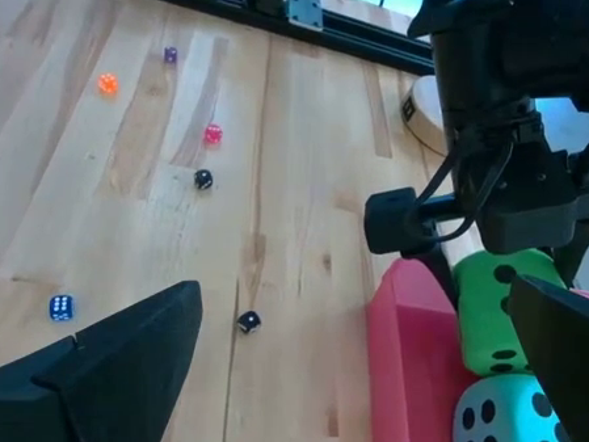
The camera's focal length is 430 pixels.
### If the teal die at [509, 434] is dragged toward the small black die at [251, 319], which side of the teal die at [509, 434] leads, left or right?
Left

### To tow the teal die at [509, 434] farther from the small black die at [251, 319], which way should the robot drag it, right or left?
Right

